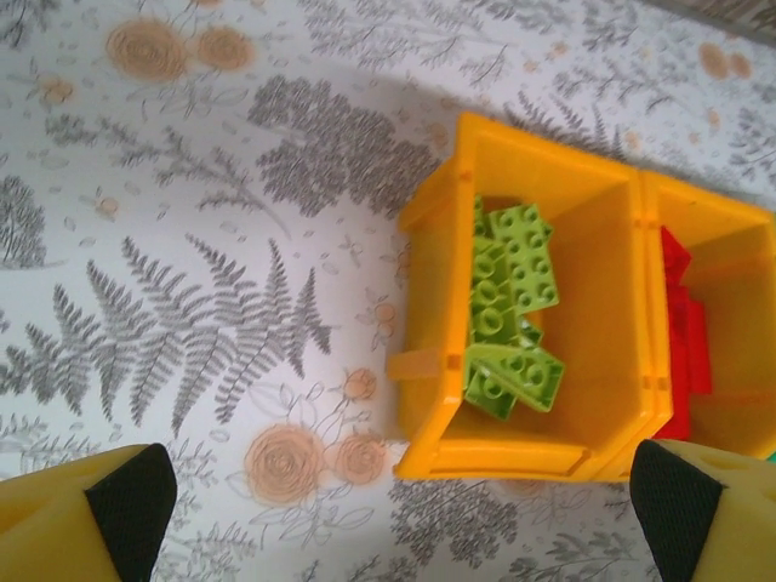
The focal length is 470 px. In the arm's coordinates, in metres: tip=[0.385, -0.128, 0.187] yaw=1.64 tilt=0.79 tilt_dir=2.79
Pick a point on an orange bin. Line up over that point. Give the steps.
Orange bin: at (604, 206)
Going straight down, the gripper lands at: (277, 435)
Offset right in the picture ≈ 0.173 m
Offset up in the picture ≈ 0.125 m
Picture right, in the arm's axes = (cos(yaw), sin(yaw)) = (cos(1.64), sin(1.64)) = (-0.069, 0.998)
Picture up, in the arm's axes = (-sin(yaw), cos(yaw)) = (-0.998, -0.069)
Move = offset right * picture right + offset up * picture up = 0.173 * (-0.069, 0.998) + 0.125 * (-0.998, -0.069) = (-0.137, 0.164) m
Goal = tip + move = (0.385, -0.128) + (-0.137, 0.164) = (0.248, 0.036) m
Distance to move = sqrt((-0.137)^2 + 0.164^2) = 0.214 m
Already lined up (within 0.02 m)? 0.214 >= 0.02, so no
